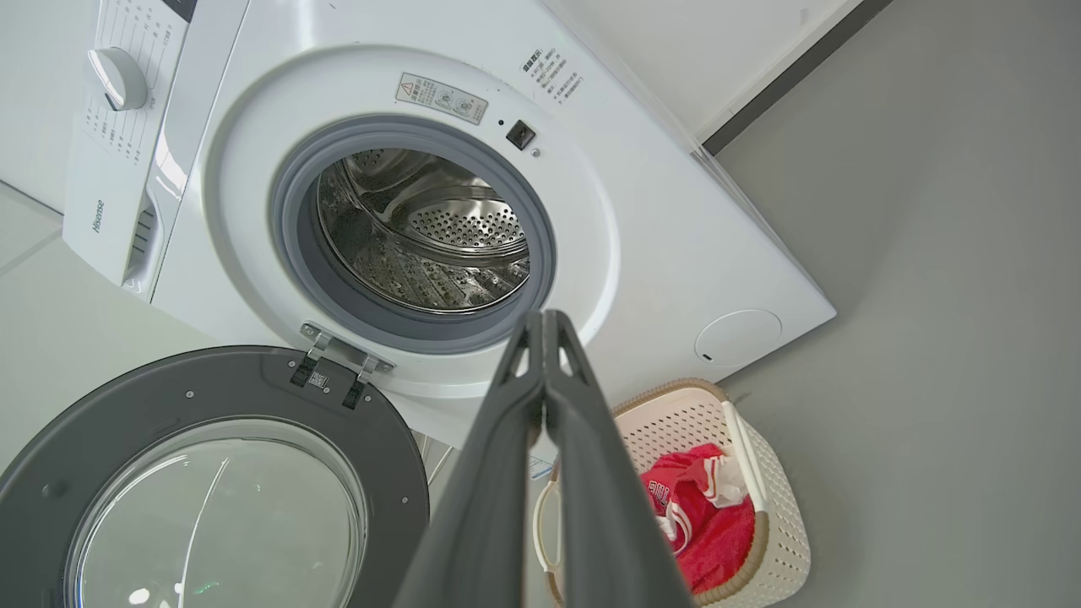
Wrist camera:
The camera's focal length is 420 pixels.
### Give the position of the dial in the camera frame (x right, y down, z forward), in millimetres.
-378, -208, 358

